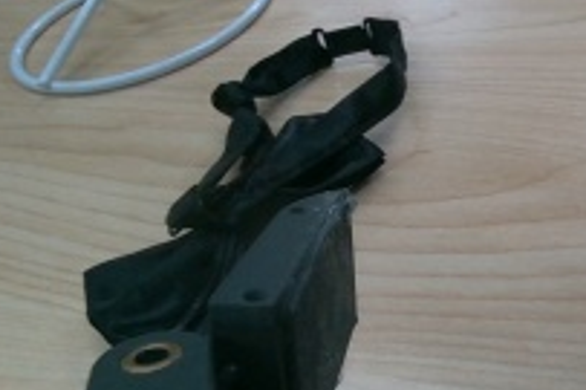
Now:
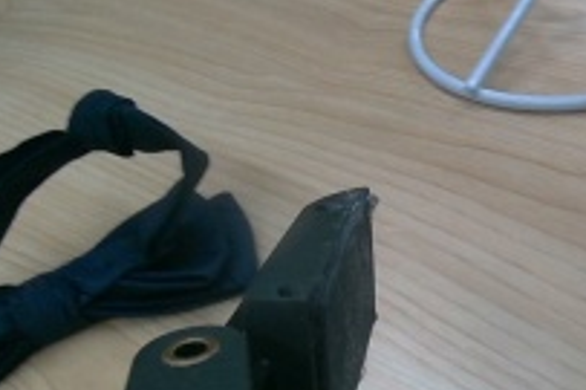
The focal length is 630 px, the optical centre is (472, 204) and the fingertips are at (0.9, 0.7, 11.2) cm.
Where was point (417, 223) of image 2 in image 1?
out of view
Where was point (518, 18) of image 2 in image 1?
[80, 23]
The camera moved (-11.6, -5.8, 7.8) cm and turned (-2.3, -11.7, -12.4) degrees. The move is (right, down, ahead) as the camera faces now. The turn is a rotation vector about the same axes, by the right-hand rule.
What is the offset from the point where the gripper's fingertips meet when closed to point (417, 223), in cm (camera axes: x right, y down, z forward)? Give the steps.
Same point in image 1: out of view, so can't triangulate
Depth ≈ 19.9 cm
Right of the camera = (x − centre x) × depth ÷ focal length = (417 − 472) × 19.9 ÷ 630 = -1.7 cm
Down from the camera = (y − centre y) × depth ÷ focal length = (223 − 204) × 19.9 ÷ 630 = 0.6 cm
Offset = (right, down, depth) − fingertips = (-1.7, 0.6, 19.9) − (0.9, 0.7, 11.2) = (-2.6, -0.1, 8.7) cm
If I closed now, would that point be between the fingertips? no
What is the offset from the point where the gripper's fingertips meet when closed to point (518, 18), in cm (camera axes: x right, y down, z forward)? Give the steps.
Same point in image 1: (80, 23)
Lens distortion: small
Without the rotation = (80, 23) rotated by (2.3, 11.7, 12.4) degrees = (280, -48)
Parallax in x = 280 − 518 = -238 px
Pixels from centre = 280 − 472 = -192 px
Depth = (focal length × move right − pixels from centre × move ahead) ÷ parallax = (630 × (-11.6) − (-192) × 7.8) ÷ (-238) = (-7308 − (-1497.6)) ÷ (-238) = -5810.4 ÷ (-238) = 24.4 cm
Right of the camera = (x − centre x) × depth ÷ focal length = (518 − 472) × 24.4 ÷ 630 = 1.8 cm
Down from the camera = (y − centre y) × depth ÷ focal length = (18 − 204) × 24.4 ÷ 630 = -7.2 cm
Offset = (right, down, depth) − fingertips = (1.8, -7.2, 24.4) − (0.9, 0.7, 11.2) = (0.9, -7.9, 13.2) cm
If I closed now, would that point be between the fingertips? no
